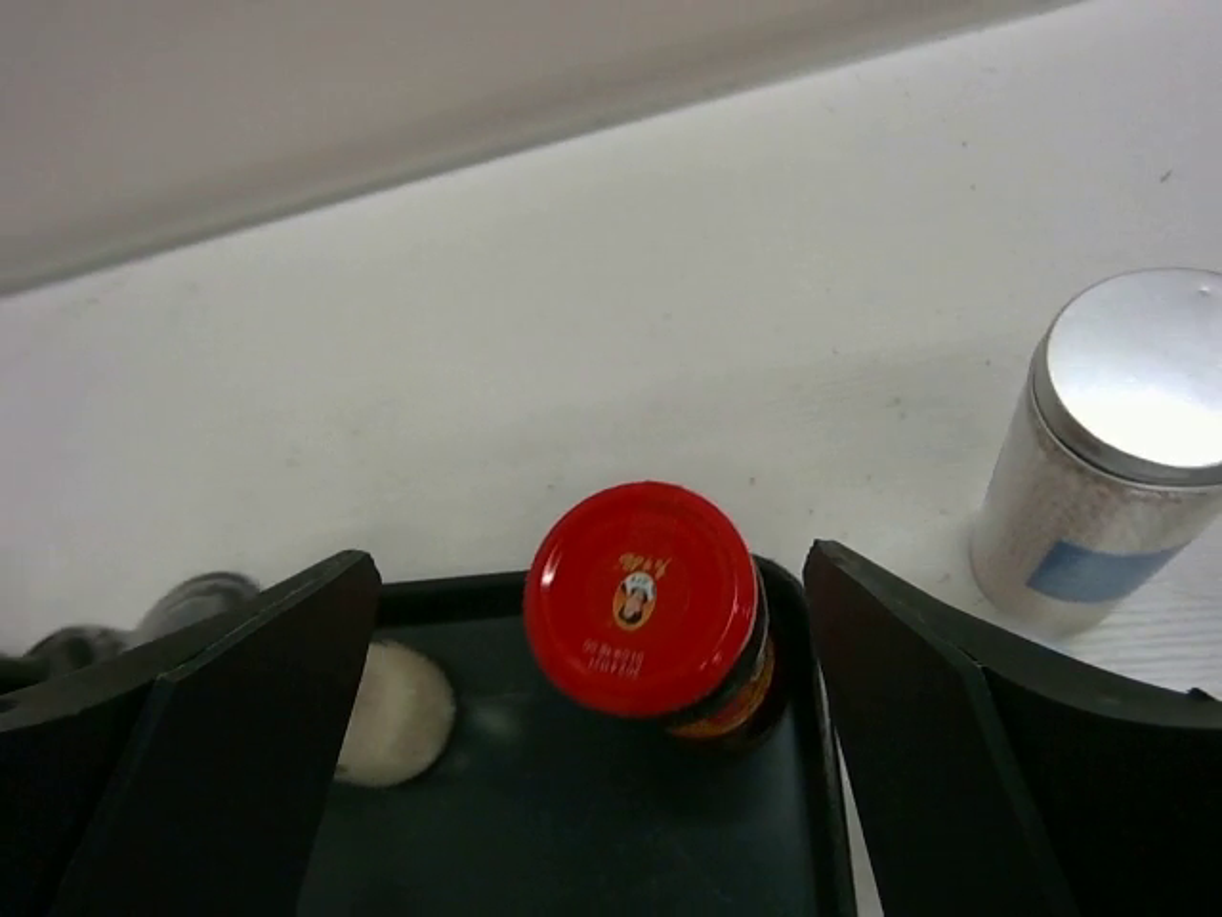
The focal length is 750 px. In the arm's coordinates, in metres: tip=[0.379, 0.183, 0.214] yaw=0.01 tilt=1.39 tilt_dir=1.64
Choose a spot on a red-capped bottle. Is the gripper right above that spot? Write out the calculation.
Red-capped bottle: pixel (640, 602)
Where the gripper would land: (664, 642)
Offset right in the image ≈ -0.007 m
Offset up in the image ≈ 0.011 m
Image right, in the arm's axes = (cos(yaw), sin(yaw)) = (cos(0.01), sin(0.01)) = (1.000, 0.010)
Image up, in the arm's axes = (-sin(yaw), cos(yaw)) = (-0.010, 1.000)
Move = offset right · image right + offset up · image up = -0.007 · (1.000, 0.010) + 0.011 · (-0.010, 1.000) = (-0.007, 0.011) m
Target = tip + move = (0.379, 0.183) + (-0.007, 0.011) = (0.372, 0.194) m
Distance to move = √((-0.007)² + 0.011²) = 0.013 m
Lined up (within 0.02 m)? 0.013 < 0.02, so yes
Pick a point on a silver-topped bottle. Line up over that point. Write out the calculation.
Silver-topped bottle: pixel (1117, 449)
Where the gripper would land: (664, 642)
Offset right in the image ≈ 0.113 m
Offset up in the image ≈ 0.031 m
Image right, in the arm's axes = (cos(yaw), sin(yaw)) = (cos(0.01), sin(0.01)) = (1.000, 0.010)
Image up, in the arm's axes = (-sin(yaw), cos(yaw)) = (-0.010, 1.000)
Move = offset right · image right + offset up · image up = 0.113 · (1.000, 0.010) + 0.031 · (-0.010, 1.000) = (0.113, 0.032) m
Target = tip + move = (0.379, 0.183) + (0.113, 0.032) = (0.492, 0.215) m
Distance to move = √(0.113² + 0.032²) = 0.117 m
Lined up before the move (within 0.02 m)? 0.117 ≥ 0.02, so no
